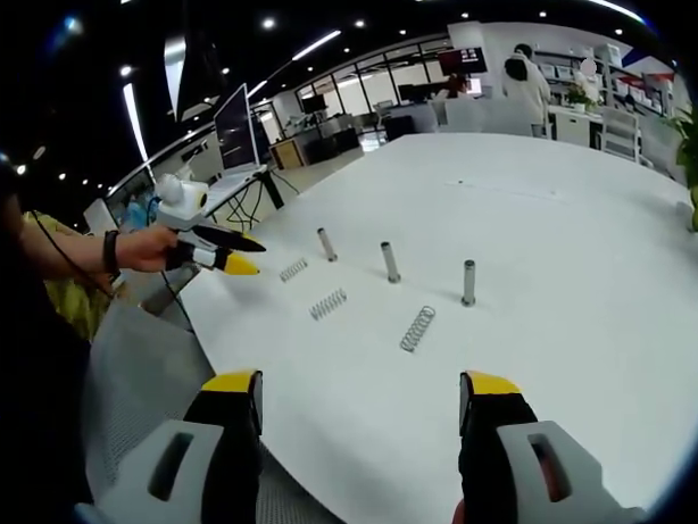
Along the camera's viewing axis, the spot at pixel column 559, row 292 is 20 cm out.
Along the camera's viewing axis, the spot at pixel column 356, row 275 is 35 cm out.
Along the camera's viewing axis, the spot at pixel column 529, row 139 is 67 cm out.
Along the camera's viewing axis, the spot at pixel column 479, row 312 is 23 cm out.
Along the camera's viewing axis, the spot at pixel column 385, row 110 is 430 cm out.
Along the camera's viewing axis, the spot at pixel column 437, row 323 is 24 cm out.
